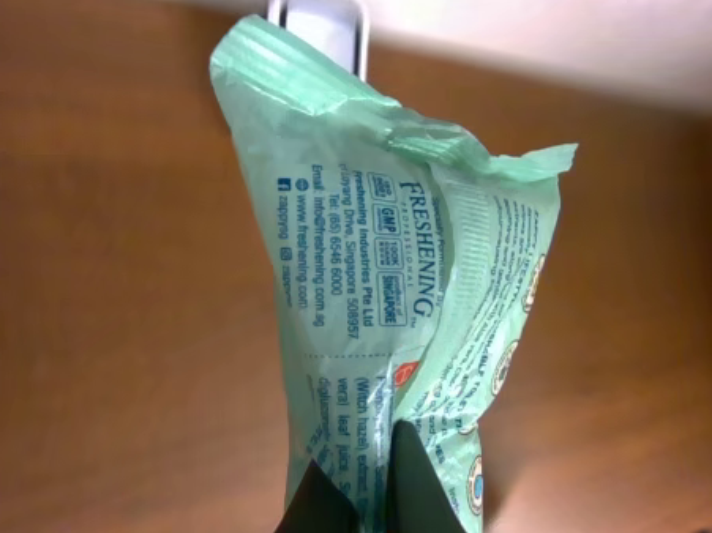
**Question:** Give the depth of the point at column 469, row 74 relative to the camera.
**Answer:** It's roughly 59.6 centimeters from the lens.

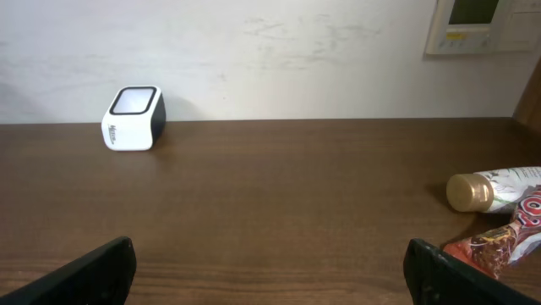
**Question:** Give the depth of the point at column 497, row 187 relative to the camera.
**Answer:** It's roughly 33.1 centimeters from the lens.

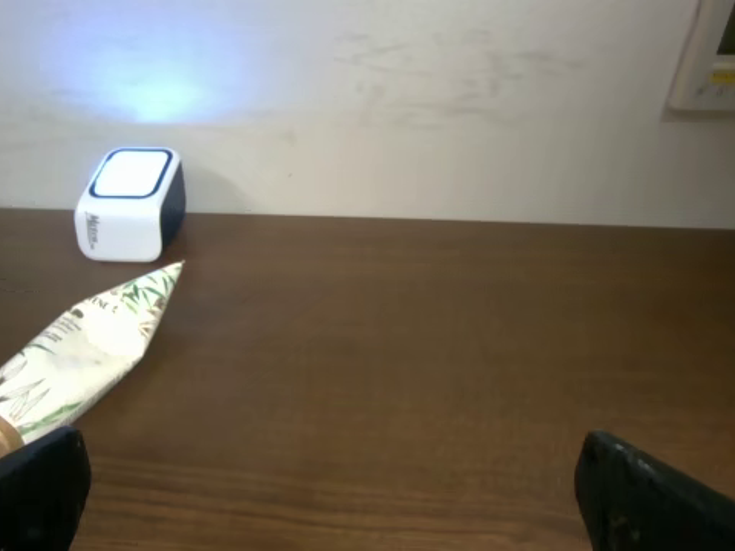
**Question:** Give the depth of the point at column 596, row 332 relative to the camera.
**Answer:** It's roughly 43.6 centimeters from the lens.

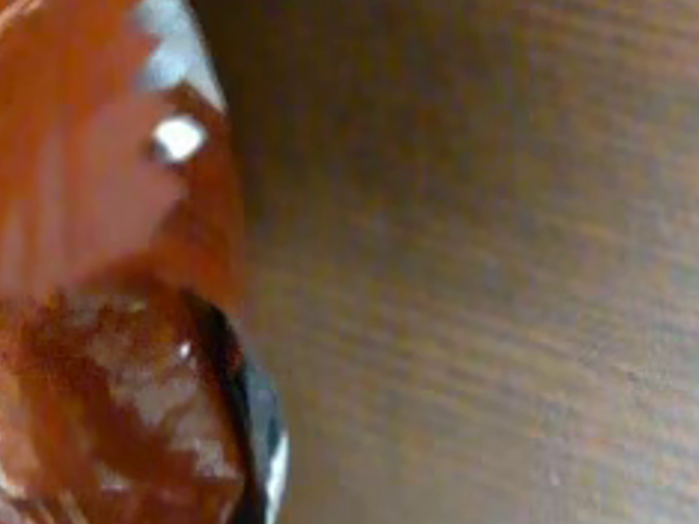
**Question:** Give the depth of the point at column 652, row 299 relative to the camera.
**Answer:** It's roughly 8.8 centimeters from the lens.

